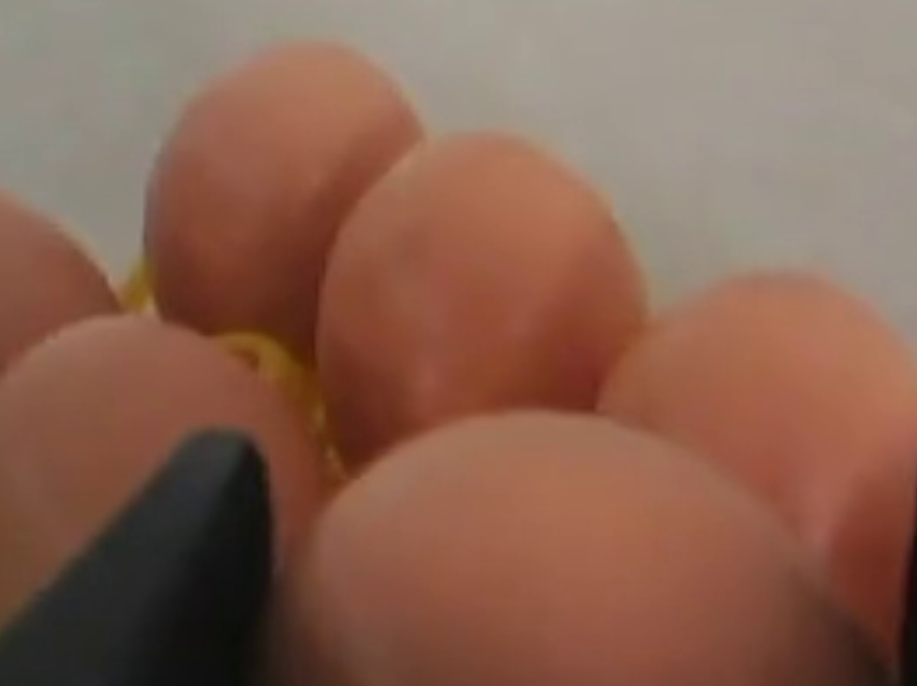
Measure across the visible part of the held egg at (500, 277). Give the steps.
Actual size: about 3.9 cm
Edge pixels: (318, 318), (629, 249)
Apparent size = sqrt((629 - 318)^2 + (318 - 249)^2) = 319 px
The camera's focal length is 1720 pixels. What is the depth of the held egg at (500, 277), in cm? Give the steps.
Distance from the camera = focal length * actual size / apparent size = 1720 * 3.9 / 319 = 21.0 cm
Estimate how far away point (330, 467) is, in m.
0.203
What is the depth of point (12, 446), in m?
0.183
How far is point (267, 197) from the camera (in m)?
0.228
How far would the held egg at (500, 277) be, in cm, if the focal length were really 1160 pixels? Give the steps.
Distance from the camera = focal length * actual size / apparent size = 1160 * 3.9 / 319 = 14.2 cm
